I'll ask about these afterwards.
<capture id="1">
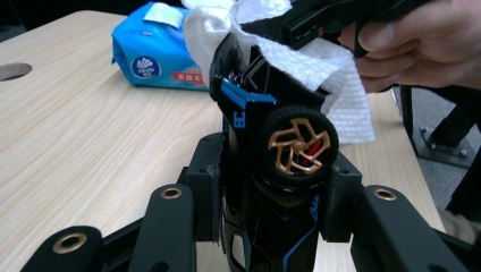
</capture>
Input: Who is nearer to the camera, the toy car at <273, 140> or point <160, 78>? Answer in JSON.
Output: {"estimate": "toy car at <273, 140>"}
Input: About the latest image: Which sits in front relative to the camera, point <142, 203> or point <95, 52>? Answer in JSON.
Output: {"estimate": "point <142, 203>"}
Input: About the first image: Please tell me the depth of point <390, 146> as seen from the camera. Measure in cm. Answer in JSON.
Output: {"estimate_cm": 27}
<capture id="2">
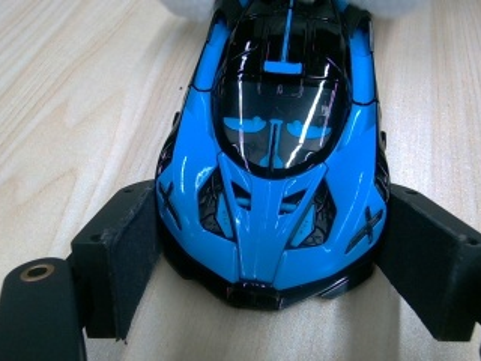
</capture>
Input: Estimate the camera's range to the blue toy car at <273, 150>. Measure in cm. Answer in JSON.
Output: {"estimate_cm": 8}
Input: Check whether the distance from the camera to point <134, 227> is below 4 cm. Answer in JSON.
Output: {"estimate": false}
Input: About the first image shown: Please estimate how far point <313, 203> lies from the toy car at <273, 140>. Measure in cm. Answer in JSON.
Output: {"estimate_cm": 3}
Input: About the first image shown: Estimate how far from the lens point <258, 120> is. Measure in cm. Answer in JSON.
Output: {"estimate_cm": 7}
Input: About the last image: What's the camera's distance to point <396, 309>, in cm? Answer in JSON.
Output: {"estimate_cm": 10}
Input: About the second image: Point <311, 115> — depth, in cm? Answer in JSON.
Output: {"estimate_cm": 9}
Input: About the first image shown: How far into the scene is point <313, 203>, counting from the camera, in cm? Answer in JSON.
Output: {"estimate_cm": 8}
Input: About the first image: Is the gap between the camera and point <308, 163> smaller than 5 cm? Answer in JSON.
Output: {"estimate": false}
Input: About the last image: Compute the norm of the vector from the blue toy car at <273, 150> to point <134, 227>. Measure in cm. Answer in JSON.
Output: {"estimate_cm": 4}
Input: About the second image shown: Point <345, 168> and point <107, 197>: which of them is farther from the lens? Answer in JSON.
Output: {"estimate": "point <107, 197>"}
